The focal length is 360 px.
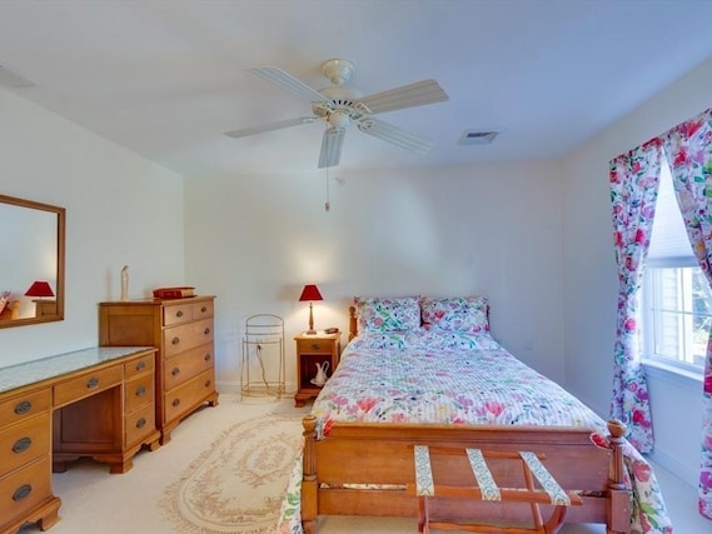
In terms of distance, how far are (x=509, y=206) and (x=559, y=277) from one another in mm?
947

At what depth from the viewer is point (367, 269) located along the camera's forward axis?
4.10 m

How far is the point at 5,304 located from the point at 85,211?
945 mm

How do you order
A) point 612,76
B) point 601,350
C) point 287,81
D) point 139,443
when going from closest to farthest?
point 287,81 < point 612,76 < point 139,443 < point 601,350

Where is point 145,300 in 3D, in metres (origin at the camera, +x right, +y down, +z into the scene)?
(-1.92, 0.31, 3.27)

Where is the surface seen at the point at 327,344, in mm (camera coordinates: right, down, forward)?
(-303, 822, 3764)

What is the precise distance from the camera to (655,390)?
2546mm

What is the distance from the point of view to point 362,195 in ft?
13.5

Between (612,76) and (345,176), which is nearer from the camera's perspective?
(612,76)

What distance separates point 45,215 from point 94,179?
22.8 inches

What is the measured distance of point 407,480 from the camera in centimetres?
177

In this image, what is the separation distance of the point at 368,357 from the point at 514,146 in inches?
97.4

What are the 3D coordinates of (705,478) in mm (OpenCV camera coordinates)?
(1892, 1145, 1898)

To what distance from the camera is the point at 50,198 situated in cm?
266

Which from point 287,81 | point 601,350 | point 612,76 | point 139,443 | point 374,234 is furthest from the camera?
point 374,234

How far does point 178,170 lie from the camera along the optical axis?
4.11 meters

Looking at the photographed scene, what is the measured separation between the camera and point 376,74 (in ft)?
7.01

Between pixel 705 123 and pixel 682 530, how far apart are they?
2.25 meters

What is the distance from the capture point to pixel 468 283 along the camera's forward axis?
3.98m

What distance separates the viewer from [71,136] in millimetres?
2822

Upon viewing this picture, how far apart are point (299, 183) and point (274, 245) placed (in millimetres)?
797

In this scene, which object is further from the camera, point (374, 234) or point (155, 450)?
point (374, 234)

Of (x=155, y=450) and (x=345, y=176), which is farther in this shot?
(x=345, y=176)
